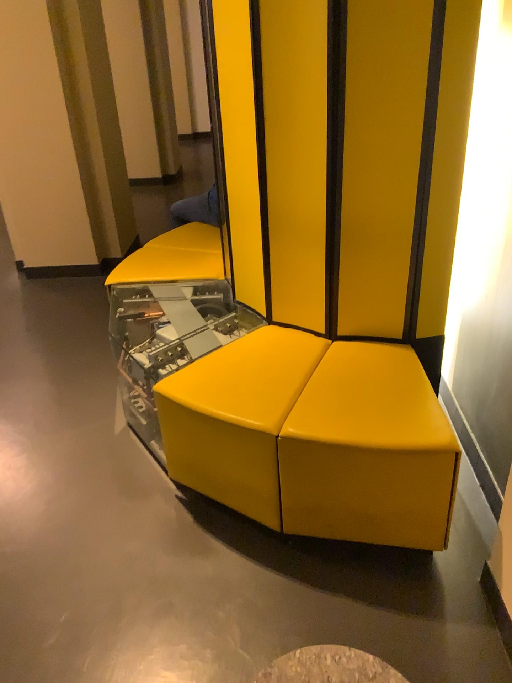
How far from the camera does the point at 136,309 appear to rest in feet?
8.67

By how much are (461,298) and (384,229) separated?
22.3 inches

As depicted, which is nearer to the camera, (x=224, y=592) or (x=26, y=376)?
(x=224, y=592)

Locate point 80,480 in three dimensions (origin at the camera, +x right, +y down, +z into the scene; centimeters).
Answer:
(-70, 58, 226)

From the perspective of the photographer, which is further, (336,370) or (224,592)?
(336,370)

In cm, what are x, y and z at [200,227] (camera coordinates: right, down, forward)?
(-34, -66, 347)

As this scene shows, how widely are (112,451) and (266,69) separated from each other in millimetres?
1605

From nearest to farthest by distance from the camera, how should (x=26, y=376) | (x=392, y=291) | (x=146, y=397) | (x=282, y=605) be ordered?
1. (x=282, y=605)
2. (x=392, y=291)
3. (x=146, y=397)
4. (x=26, y=376)

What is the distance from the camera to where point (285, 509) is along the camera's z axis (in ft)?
5.98

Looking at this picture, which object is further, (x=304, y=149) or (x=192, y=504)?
(x=192, y=504)

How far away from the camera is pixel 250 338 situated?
7.07ft

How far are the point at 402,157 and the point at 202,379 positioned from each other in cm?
98

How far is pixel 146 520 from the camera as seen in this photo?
205 cm

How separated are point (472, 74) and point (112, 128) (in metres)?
2.65

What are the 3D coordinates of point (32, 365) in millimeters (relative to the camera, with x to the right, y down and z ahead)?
(-1210, 171, 3074)

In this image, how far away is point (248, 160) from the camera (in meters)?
2.14

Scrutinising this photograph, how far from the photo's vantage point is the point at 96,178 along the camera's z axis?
12.9ft

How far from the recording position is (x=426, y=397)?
177 centimetres

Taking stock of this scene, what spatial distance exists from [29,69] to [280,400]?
290 centimetres

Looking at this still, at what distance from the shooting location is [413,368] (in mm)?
1931

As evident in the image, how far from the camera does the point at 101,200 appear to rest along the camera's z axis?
4.03 metres

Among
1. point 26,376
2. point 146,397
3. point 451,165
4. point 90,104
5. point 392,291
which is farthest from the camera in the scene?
point 90,104

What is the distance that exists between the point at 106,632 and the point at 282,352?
1050mm
